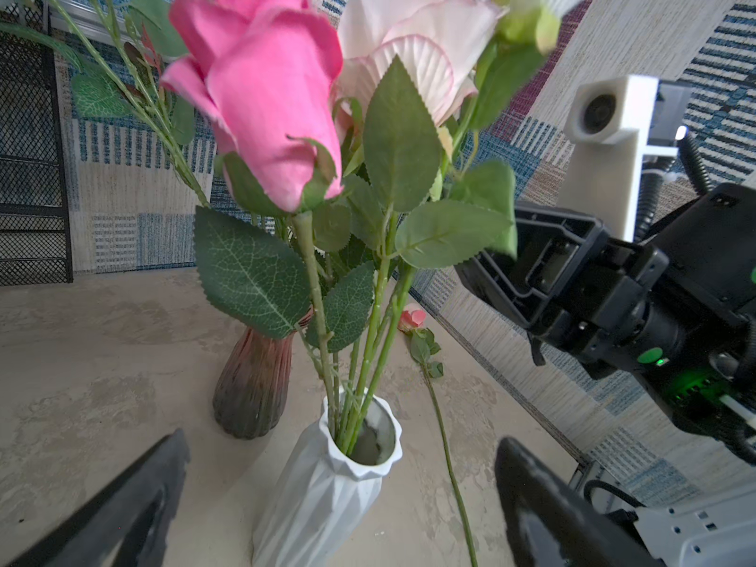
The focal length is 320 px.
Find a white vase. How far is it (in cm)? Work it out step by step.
Pixel: (328, 489)
Opposite edges: (286, 463), (366, 513)
Span in the image = √((366 - 286)² + (513 - 463)²) = 94 px
Real span ≈ 7.5 cm
Distance from the camera = focal length × real span / span in the image = 320 × 7.5 / 94 = 25.5 cm
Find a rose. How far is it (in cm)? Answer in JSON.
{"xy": [256, 73], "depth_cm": 7.8}
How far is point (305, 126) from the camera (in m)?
0.086
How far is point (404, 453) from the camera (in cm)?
52.1
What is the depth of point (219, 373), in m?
0.517
